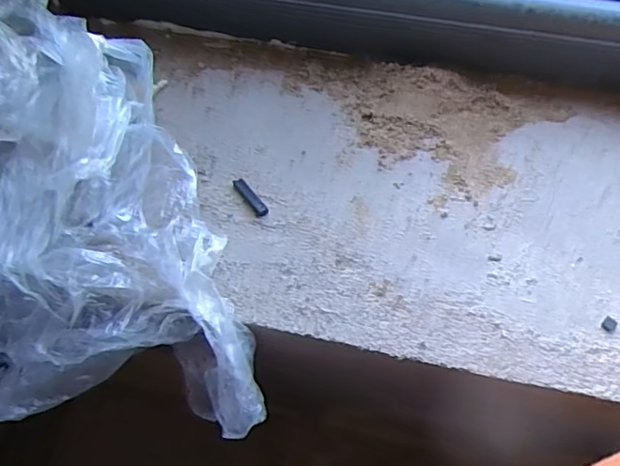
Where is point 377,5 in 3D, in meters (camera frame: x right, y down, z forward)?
(0.048, -0.164, 0.378)

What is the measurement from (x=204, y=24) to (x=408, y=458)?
1831 millimetres

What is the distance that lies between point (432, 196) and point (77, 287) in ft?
0.79

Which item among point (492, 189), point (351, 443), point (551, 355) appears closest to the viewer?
point (551, 355)

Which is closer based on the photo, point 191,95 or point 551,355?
point 551,355

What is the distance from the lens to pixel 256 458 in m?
1.92

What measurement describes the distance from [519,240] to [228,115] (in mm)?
232

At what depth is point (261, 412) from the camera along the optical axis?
332 mm

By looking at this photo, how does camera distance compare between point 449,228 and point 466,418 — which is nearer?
point 449,228

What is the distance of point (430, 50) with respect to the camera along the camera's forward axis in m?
0.39

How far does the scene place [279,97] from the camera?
408 mm

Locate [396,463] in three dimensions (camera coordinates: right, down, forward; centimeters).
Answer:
(31.4, 83.4, 189.6)

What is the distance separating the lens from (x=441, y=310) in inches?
13.51

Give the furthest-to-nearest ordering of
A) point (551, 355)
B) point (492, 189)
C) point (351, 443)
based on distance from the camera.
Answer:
point (351, 443) → point (492, 189) → point (551, 355)

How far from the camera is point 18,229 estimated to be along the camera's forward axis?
0.33 meters

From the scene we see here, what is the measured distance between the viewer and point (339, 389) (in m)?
1.91

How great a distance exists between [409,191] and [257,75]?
155 mm

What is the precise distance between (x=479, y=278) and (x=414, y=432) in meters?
1.75

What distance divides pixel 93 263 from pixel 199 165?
4.20 inches

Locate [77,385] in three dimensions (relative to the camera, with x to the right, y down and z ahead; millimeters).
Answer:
(-157, 103, 355)

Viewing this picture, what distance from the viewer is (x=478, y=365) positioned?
0.33 m

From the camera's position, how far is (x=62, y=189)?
1.102 feet
